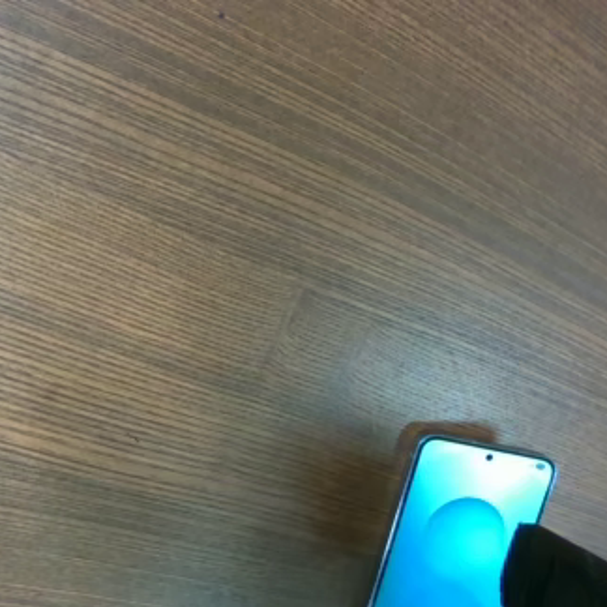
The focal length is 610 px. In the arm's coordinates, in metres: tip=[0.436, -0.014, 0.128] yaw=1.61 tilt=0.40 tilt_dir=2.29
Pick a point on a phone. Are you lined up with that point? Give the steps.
Phone: pixel (478, 486)
Spot straight below the gripper: (99, 351)
Offset right in the picture ≈ 0.178 m
Offset up in the picture ≈ -0.075 m
Picture right, in the arm's axes = (cos(yaw), sin(yaw)) = (cos(1.61), sin(1.61)) = (-0.039, 0.999)
Picture up, in the arm's axes = (-sin(yaw), cos(yaw)) = (-0.999, -0.039)
Move = offset right × picture right + offset up × picture up = 0.178 × (-0.039, 0.999) + (-0.075) × (-0.999, -0.039) = (0.068, 0.181) m
New position = tip + move = (0.436, -0.014) + (0.068, 0.181) = (0.504, 0.167) m
Length of the move = √(0.068² + 0.181²) = 0.193 m
Lined up (within 0.02 m)? 0.193 ≥ 0.02, so no
